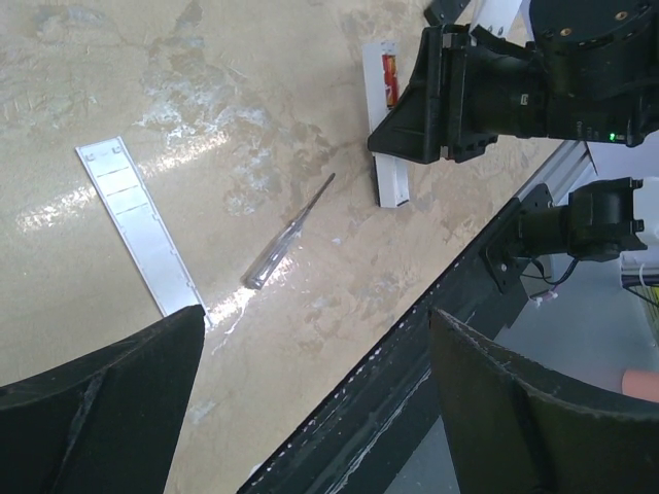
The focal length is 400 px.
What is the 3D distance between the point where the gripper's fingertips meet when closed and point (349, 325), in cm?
23.6

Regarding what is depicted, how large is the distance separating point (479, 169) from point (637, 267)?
457 mm

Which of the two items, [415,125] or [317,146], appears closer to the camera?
[415,125]

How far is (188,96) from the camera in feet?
1.004

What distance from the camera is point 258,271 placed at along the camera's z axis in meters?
0.326

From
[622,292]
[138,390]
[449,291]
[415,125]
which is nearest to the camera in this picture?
[138,390]

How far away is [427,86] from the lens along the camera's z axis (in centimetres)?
29.8

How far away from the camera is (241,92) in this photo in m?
0.333

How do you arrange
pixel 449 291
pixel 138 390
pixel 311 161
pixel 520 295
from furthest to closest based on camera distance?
pixel 520 295 > pixel 449 291 > pixel 311 161 > pixel 138 390

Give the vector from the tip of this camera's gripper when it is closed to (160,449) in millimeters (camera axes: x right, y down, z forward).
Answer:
(-41, 31, -38)

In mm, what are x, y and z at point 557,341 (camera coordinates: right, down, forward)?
(329, 135, 591)

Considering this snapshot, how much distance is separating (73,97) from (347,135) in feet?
0.751

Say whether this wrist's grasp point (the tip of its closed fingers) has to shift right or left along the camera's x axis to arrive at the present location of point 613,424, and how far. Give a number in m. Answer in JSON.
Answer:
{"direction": "right", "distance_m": 0.044}

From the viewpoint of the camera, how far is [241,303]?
1.043ft

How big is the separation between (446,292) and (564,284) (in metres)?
0.277

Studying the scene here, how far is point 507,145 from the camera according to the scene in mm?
570

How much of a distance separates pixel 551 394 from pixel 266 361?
10.98 inches

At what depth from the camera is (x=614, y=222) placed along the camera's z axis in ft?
1.409

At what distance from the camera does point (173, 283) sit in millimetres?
288

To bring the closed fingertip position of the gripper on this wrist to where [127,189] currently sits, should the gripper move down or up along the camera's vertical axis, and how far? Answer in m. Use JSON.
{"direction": "up", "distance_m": 0.066}

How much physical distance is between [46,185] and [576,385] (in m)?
0.293

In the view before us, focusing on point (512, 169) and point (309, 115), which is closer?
point (309, 115)

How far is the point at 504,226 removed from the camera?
0.529 metres

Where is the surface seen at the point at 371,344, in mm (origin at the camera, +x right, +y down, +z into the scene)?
(34, 92, 392)

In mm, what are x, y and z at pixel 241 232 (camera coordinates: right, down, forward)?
(-76, -15, 323)

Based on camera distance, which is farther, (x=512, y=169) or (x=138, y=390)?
(x=512, y=169)

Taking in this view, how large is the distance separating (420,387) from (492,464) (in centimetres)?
34.5
